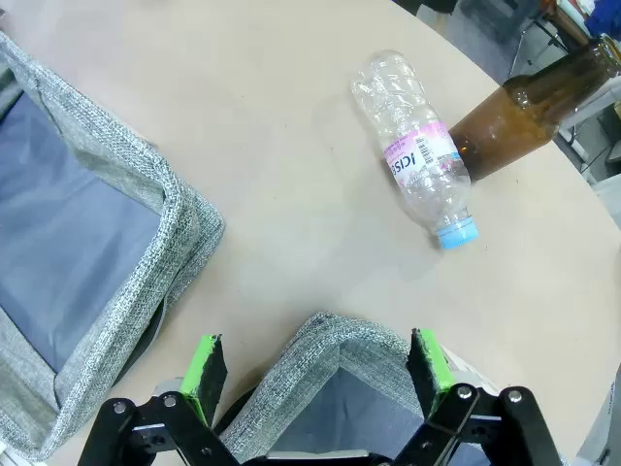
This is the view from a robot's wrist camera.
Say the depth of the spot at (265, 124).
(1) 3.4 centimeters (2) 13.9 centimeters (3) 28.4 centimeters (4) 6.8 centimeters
3

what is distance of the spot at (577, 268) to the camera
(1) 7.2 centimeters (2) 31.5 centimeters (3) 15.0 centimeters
2

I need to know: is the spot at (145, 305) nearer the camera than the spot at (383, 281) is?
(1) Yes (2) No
1

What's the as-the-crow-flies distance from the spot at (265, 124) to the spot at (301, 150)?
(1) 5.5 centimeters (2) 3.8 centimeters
2

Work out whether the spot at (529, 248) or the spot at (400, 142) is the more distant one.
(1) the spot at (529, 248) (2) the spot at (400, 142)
1

